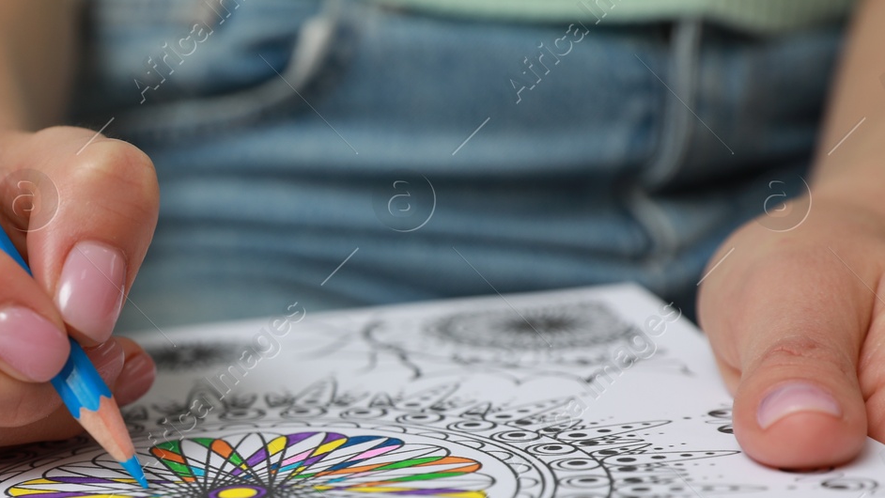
**Let me know the depth of the blue jeans. (Unit: centimeters)**
60.8 cm.

**camera to the belt loop @ (676,104) distance pls
(Unit: centimeters)**
59.3 cm.

**The belt loop @ (676,104) is how far from the blue jeans @ (431,146)? (Unit: centimeters)**
9.1 cm.

**Guess how far the spot at (379,242) is from the lens. (Unit: centimeters)**
61.4 cm.

**How far from the spot at (780,27) is the spot at (106,77)? (Unit: centimeters)**
26.4 cm.

**What's the range from the camera to the spot at (780,27)? (Unit: centimeters)**
61.7 cm.

**What distance separates the spot at (106,77) from the camera? (Unit: centimeters)**
64.3 cm.

